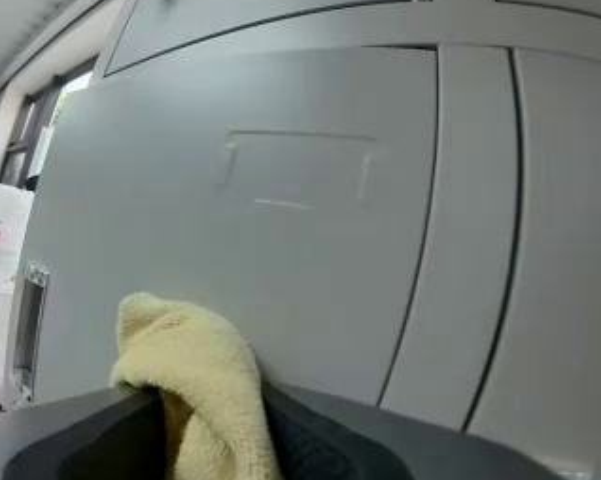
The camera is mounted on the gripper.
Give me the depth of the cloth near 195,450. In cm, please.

7.4 centimeters

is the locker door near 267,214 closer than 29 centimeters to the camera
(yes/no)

yes

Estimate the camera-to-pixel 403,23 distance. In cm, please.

11.7 centimeters

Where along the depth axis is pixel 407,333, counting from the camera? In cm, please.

9.7 centimeters

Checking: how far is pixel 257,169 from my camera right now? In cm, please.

12.3 centimeters

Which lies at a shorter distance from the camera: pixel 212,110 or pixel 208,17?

pixel 212,110

